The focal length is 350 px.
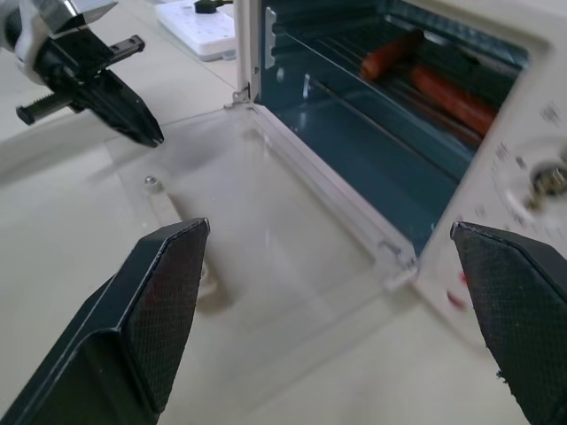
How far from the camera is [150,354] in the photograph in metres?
0.065

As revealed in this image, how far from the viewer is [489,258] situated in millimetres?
83

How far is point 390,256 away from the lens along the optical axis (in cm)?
24.6

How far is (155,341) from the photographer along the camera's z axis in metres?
0.067

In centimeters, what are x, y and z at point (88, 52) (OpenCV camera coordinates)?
(-15.3, -12.8, 27.7)

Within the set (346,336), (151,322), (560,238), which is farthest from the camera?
(346,336)

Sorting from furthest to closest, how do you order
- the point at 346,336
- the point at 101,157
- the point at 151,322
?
the point at 101,157 → the point at 346,336 → the point at 151,322

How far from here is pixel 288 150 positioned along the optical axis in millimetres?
351

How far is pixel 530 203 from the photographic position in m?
0.154

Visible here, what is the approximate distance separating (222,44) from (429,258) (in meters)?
0.448

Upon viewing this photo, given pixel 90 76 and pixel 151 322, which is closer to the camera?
pixel 151 322

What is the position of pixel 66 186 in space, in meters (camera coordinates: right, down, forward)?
(-0.199, -0.024, 0.324)

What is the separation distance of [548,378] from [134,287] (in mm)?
79

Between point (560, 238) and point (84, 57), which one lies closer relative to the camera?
point (560, 238)

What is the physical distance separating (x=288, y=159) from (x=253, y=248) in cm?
10.9

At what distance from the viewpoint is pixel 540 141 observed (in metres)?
0.142

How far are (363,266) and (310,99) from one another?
210mm

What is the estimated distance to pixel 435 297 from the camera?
22.0 cm

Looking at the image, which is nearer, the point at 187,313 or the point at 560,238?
the point at 187,313

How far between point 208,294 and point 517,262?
0.708ft

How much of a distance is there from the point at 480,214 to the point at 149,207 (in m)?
0.256

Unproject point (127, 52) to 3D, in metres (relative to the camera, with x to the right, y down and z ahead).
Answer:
(-0.135, -0.142, 0.308)

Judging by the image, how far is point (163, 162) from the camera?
0.355 meters
